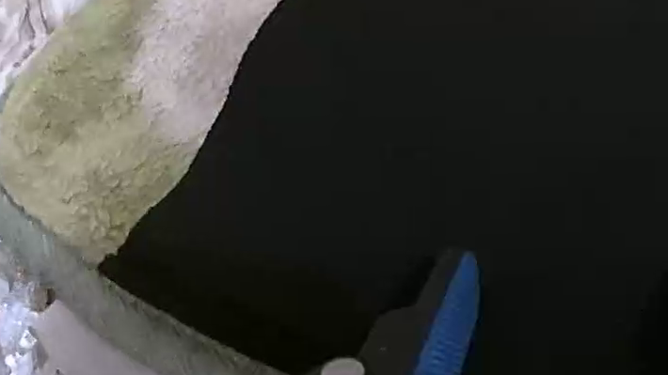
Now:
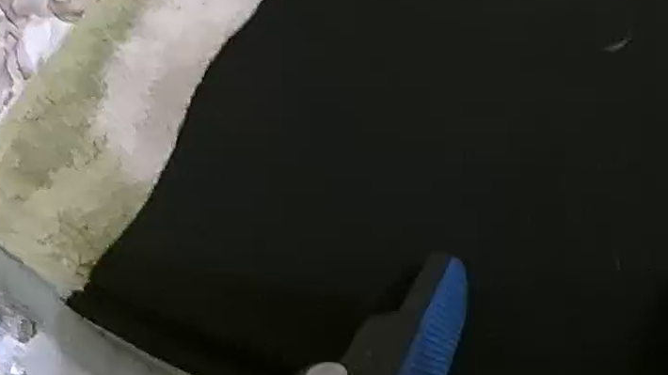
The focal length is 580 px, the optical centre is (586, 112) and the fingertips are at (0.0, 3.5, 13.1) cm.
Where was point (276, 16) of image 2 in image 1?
out of view
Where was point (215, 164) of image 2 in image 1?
[257, 135]
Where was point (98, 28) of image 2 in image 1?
out of view
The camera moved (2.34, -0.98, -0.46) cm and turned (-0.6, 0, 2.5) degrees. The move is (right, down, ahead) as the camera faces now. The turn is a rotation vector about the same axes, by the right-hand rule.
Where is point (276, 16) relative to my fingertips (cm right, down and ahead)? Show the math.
Match in image 1: out of view, so can't triangulate
Estimated depth ~ 18.0 cm
Right of the camera ~ -10.8 cm
Down from the camera ~ -3.4 cm
Offset = (right, down, depth) - fingertips = (-10.8, -3.4, 18.0) - (0.0, 3.5, 13.1) = (-10.8, -6.9, 4.9) cm
Is that point where the fingertips would close? no
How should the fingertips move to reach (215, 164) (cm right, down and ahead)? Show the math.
Match in image 1: (257, 135)
Lens distortion: too large to triangulate
Estimated depth ~ 13.5 cm
Right of the camera ~ -10.2 cm
Down from the camera ~ 1.4 cm
Offset = (right, down, depth) - fingertips = (-10.2, 1.4, 13.5) - (0.0, 3.5, 13.1) = (-10.2, -2.1, 0.4) cm
Is that point where the fingertips would close? no
